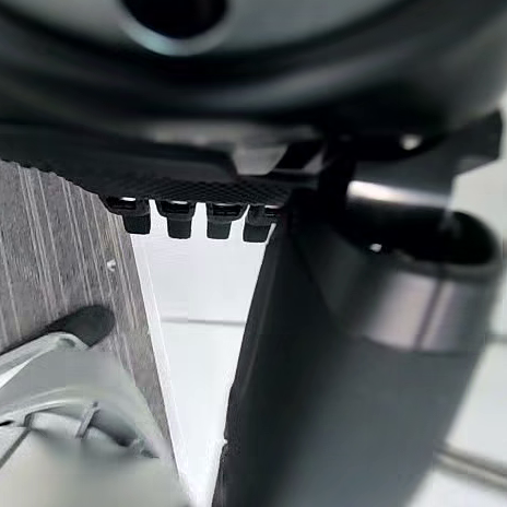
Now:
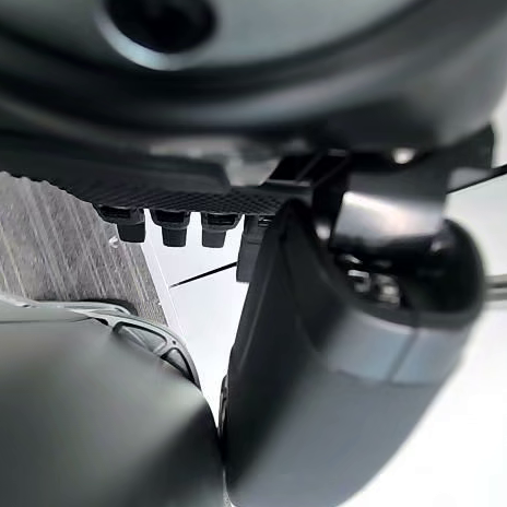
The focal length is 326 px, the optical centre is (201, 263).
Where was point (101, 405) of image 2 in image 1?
out of view
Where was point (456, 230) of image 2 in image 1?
on the gripper
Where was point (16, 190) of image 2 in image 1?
[21, 204]
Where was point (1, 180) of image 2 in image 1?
[7, 192]
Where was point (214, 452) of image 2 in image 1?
out of view
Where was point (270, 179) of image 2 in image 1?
on the gripper
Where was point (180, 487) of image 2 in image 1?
out of view
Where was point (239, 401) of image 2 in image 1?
on the gripper
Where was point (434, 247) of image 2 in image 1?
moved
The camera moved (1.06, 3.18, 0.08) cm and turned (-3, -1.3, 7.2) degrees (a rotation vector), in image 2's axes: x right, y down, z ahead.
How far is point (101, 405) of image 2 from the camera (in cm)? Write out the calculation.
Same point in image 1: out of view, so can't triangulate
Estimated depth: about 7.4 cm
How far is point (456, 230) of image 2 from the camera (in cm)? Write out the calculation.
Same point in image 1: it moves with the camera, so can't triangulate
Estimated depth: about 4.9 cm
